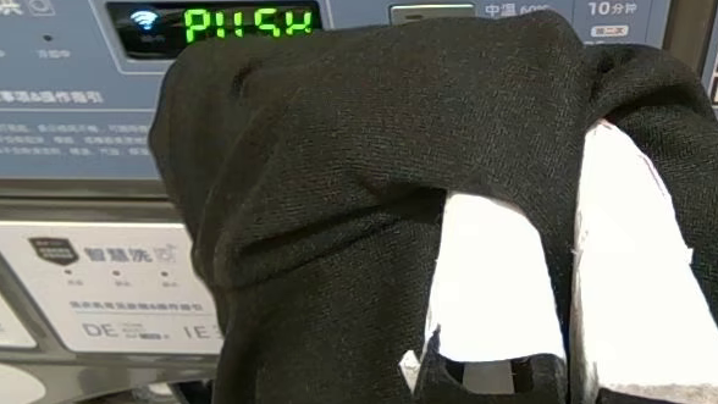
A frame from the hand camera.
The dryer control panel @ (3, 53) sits 29cm from the camera.
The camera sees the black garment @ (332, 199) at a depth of 13cm.
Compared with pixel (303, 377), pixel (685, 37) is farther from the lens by 13cm.
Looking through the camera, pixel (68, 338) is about 44cm away.
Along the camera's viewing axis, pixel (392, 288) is 13cm out.
